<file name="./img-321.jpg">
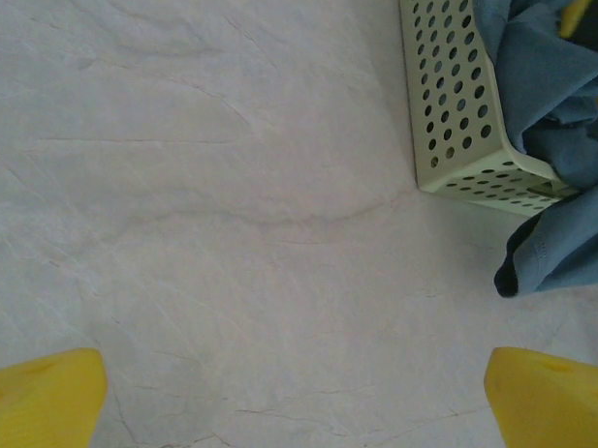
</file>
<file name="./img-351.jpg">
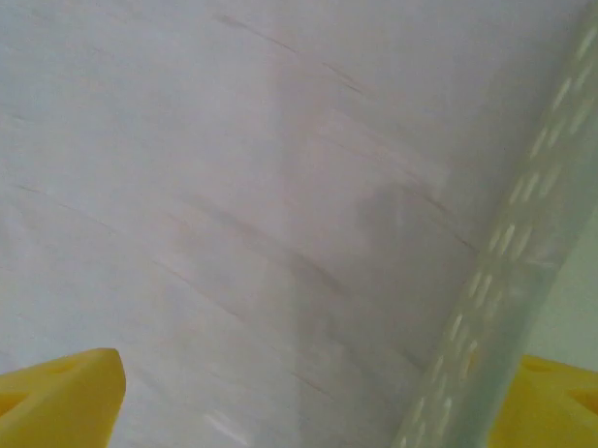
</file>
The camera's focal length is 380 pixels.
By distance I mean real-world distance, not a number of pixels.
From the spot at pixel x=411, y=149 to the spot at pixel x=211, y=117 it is 0.082 m.
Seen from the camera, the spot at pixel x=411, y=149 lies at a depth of 0.141 m.
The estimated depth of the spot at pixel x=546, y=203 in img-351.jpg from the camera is 0.125 m.
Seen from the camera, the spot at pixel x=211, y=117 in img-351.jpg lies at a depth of 0.159 m.
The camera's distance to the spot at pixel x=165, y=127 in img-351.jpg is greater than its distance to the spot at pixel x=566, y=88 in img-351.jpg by 0.035 m.
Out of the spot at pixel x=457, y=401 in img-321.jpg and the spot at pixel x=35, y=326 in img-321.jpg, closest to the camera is the spot at pixel x=35, y=326 in img-321.jpg.
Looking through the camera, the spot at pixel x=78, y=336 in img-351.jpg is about 0.178 m away.
